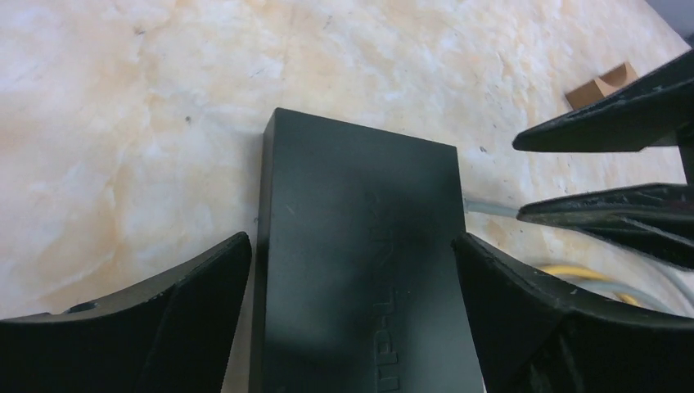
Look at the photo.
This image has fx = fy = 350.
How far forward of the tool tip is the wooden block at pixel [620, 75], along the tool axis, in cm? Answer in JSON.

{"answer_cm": 20.6}

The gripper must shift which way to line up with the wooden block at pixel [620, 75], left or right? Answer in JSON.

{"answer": "right"}

